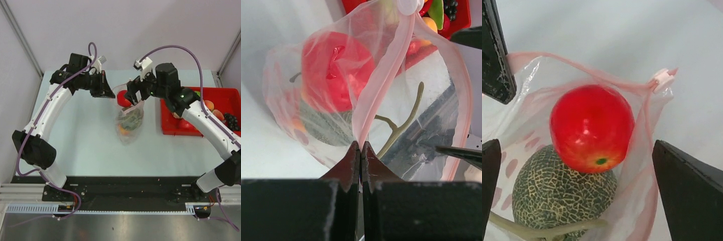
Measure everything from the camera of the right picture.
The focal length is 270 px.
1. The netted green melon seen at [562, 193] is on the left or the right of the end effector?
left
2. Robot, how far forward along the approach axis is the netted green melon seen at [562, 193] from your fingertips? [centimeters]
around 1.5 centimeters
